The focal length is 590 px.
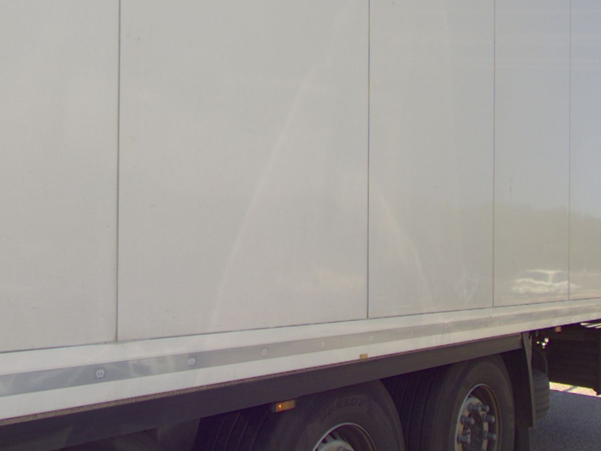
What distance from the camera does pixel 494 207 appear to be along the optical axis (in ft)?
11.1

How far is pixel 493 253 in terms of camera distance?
3387 millimetres

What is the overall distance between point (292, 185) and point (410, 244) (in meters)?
1.06

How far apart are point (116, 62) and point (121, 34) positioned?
0.28ft

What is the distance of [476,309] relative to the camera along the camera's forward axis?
3203mm

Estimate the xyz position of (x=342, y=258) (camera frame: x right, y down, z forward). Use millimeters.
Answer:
(160, 126, 2379)

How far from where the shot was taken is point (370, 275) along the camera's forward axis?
8.19 feet

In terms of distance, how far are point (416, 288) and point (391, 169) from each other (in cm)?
55

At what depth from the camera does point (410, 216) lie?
109 inches

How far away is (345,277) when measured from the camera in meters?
2.19

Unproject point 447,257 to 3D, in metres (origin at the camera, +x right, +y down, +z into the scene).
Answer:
(0.71, 0.15, 3.02)

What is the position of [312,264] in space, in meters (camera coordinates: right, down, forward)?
(0.04, 0.12, 1.91)

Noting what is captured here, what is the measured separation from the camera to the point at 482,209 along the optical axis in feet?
10.8

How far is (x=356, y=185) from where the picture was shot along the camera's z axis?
230 centimetres

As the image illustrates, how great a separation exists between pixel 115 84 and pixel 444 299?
6.87ft

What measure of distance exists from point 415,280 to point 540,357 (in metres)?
4.17

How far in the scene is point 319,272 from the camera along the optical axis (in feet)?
6.86
